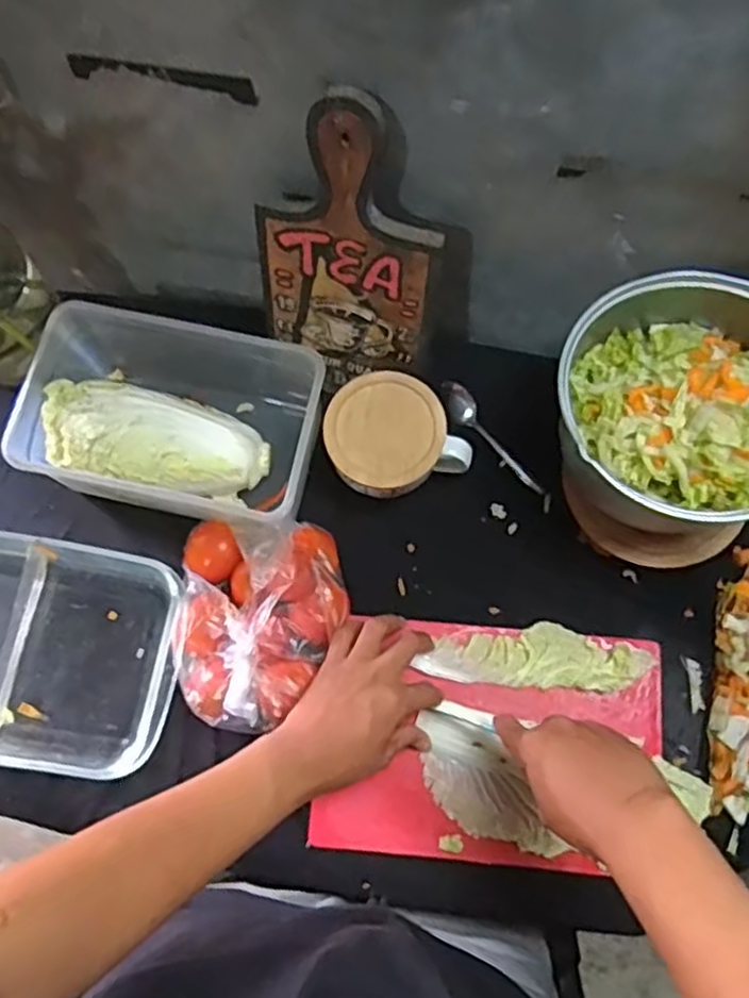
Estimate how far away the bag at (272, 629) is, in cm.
60.7
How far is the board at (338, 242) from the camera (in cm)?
56.4
